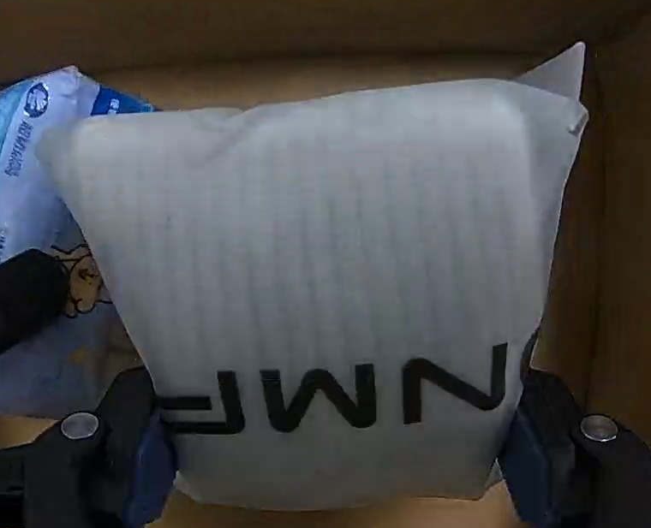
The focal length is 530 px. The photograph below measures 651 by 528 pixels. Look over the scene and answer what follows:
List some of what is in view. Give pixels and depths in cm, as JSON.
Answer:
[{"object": "white pillow-shaped packet", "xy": [334, 240], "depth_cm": 8.0}]

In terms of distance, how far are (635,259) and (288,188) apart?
12.2 centimetres

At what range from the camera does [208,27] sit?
152 millimetres

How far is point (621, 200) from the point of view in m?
0.153

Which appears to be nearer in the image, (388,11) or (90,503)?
(90,503)

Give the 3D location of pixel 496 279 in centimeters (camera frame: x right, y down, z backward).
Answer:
(2.7, 0.3, -8.1)

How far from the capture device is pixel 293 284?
8.2cm

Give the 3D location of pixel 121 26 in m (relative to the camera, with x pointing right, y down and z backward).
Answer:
(-0.066, -0.073, -0.147)

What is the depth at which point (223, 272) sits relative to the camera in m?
0.082

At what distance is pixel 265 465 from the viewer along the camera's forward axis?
9.8 cm

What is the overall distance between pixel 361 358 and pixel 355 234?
2.1 centimetres

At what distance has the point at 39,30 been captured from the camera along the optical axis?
14.3cm

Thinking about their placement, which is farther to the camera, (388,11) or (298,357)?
(388,11)

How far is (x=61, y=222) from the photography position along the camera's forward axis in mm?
124

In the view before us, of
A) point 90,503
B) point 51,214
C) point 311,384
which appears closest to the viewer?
point 90,503

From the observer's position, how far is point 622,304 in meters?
0.154

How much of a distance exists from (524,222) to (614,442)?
40 mm
